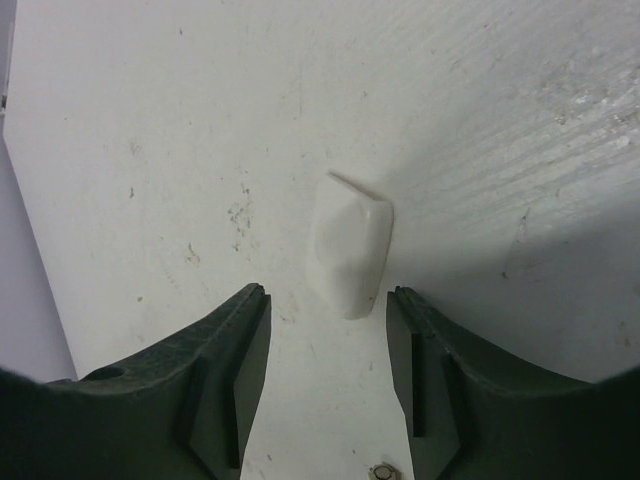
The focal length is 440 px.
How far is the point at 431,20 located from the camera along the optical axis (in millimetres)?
122

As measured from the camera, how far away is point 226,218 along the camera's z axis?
23.3 cm

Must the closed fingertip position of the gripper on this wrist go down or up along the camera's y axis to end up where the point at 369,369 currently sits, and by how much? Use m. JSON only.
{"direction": "down", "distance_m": 0.033}

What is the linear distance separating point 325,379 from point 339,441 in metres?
0.03

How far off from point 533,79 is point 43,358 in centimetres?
76.4

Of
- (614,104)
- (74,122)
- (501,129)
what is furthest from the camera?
(74,122)

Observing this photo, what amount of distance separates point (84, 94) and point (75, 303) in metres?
0.30

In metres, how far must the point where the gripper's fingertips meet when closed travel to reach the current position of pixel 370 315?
0.03

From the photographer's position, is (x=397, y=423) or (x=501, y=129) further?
(x=397, y=423)

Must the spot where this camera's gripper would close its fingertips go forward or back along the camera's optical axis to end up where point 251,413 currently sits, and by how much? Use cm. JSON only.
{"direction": "back", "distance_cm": 2.5}

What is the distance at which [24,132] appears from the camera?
59.2cm

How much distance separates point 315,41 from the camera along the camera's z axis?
15.8cm

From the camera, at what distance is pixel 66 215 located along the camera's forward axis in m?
0.51

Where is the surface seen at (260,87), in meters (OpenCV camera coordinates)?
(-0.026, -0.066, 0.189)

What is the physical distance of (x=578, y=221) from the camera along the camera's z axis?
103 mm

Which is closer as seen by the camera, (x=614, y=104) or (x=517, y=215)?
(x=614, y=104)

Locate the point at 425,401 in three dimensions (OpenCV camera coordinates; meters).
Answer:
(0.023, 0.036, 0.095)

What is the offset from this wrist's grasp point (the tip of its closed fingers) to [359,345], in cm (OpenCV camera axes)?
(1.3, 2.4, 2.3)

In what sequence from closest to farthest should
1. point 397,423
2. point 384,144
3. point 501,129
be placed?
point 501,129 < point 384,144 < point 397,423

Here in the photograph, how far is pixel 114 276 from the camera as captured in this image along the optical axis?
0.41 metres

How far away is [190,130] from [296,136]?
0.09 meters

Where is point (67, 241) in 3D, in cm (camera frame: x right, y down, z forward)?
(-30.2, 0.2, 52.8)

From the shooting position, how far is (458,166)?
12.5 centimetres

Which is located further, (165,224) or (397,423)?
(165,224)

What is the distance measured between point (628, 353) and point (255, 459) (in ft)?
0.74

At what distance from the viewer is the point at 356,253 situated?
0.16 meters
